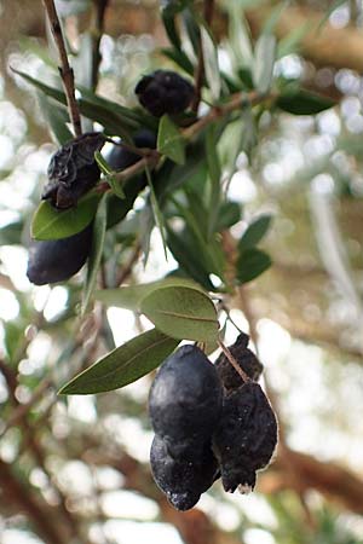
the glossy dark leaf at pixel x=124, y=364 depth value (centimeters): 15.1
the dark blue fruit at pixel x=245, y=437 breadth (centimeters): 0.7
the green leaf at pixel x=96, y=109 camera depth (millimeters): 176
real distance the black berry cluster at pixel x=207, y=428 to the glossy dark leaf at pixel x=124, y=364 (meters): 0.014
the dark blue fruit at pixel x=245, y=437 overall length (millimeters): 12
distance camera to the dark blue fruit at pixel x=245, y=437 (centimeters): 14.4
